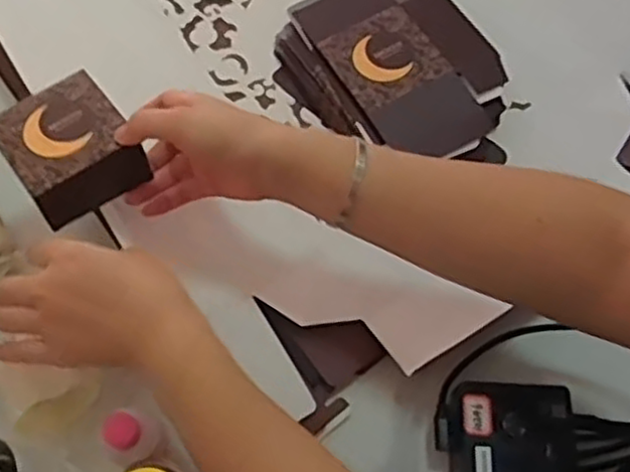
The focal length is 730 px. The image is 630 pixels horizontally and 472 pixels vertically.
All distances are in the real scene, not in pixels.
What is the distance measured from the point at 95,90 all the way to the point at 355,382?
0.293 meters

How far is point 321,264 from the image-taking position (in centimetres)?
57.3

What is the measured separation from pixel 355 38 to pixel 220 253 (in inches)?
8.59

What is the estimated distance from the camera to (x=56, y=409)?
0.539 metres

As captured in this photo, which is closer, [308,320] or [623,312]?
[623,312]

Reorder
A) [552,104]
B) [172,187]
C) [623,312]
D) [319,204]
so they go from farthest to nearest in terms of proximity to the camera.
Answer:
[552,104] > [172,187] > [319,204] > [623,312]

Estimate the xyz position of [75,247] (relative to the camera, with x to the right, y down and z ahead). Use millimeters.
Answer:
(-153, 7, 456)

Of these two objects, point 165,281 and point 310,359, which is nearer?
point 165,281

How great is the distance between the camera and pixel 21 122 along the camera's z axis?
51.5 cm

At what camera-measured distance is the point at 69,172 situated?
495 mm

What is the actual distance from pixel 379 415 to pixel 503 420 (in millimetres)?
90

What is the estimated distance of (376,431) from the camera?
1.791 ft

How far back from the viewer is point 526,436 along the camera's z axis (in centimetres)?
50.7

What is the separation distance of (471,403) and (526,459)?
0.050 metres

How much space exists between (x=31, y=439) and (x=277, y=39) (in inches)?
15.40

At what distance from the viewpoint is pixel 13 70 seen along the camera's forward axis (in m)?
0.627

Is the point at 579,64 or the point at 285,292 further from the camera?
the point at 579,64

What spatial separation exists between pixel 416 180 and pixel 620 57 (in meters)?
0.302

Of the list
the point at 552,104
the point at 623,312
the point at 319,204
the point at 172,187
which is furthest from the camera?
the point at 552,104

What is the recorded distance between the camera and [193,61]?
25.86 inches

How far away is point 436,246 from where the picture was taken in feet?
1.511

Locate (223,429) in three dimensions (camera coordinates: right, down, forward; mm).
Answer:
(-52, 109, 408)

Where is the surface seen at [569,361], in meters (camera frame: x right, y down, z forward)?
(0.193, 0.096, 0.569)
